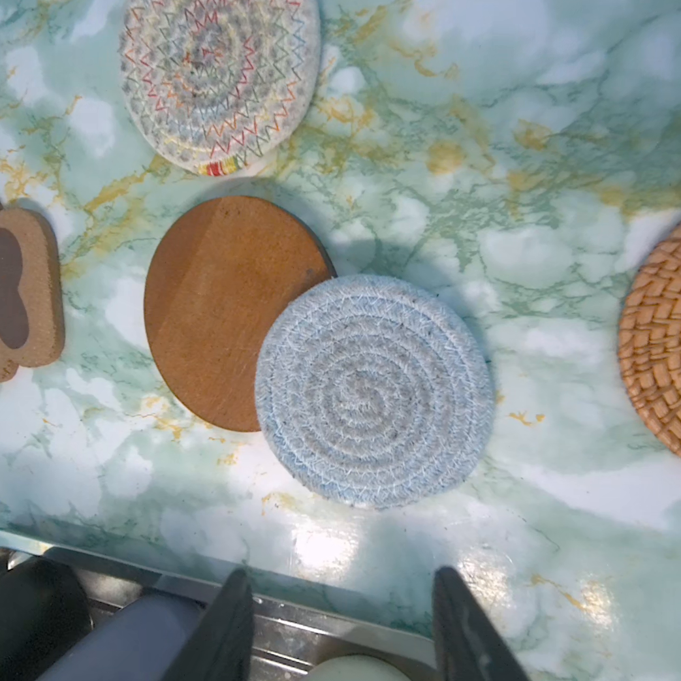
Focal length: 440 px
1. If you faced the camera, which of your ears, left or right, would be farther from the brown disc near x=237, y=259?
Left
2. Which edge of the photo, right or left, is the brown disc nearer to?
Left
